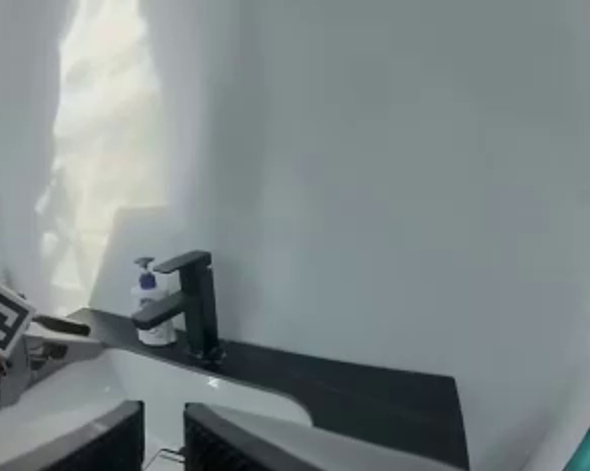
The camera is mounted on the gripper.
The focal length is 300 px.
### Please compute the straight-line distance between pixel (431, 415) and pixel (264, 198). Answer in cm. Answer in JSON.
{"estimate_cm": 38.0}

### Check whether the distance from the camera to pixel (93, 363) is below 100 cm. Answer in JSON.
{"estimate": true}

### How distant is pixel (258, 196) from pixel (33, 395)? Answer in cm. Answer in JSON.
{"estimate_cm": 50.6}

